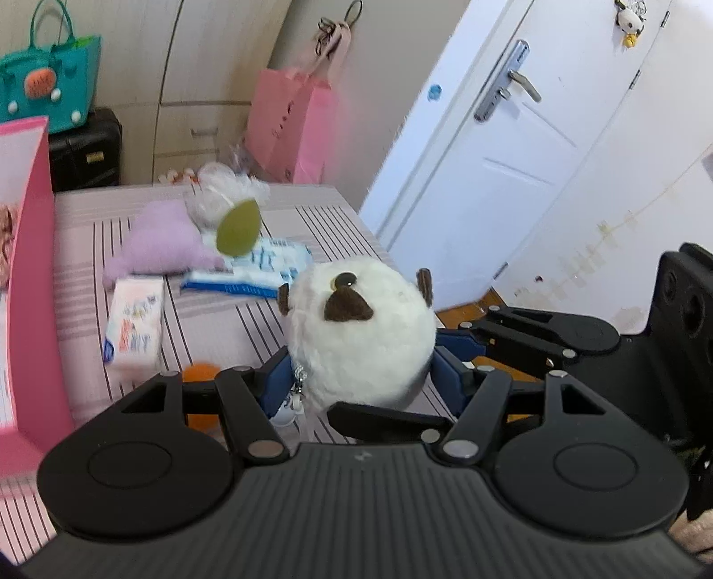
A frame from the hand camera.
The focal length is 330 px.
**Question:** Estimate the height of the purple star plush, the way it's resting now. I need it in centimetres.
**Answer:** 3.6

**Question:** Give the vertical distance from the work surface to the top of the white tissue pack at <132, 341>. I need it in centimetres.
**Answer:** 2.3

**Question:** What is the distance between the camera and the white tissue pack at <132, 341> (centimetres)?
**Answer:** 19.1

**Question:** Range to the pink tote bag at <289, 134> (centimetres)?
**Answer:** 74.3

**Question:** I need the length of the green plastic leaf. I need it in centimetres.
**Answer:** 5.4

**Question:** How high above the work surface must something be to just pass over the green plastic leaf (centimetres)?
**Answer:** 6.0

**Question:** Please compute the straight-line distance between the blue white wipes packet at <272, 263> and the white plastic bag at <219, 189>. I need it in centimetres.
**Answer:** 9.1

